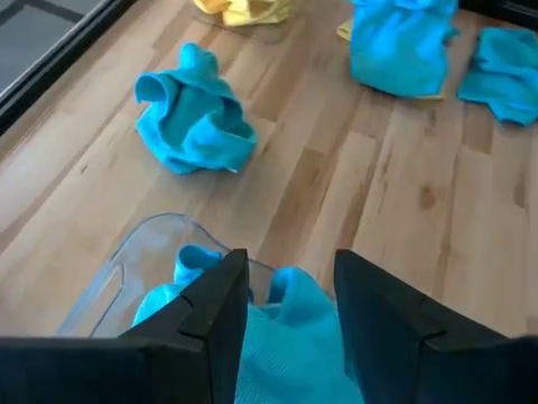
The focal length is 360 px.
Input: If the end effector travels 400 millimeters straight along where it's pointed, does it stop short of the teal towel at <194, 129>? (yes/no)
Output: No.
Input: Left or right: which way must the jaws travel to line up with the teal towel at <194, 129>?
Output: Hmm, left.
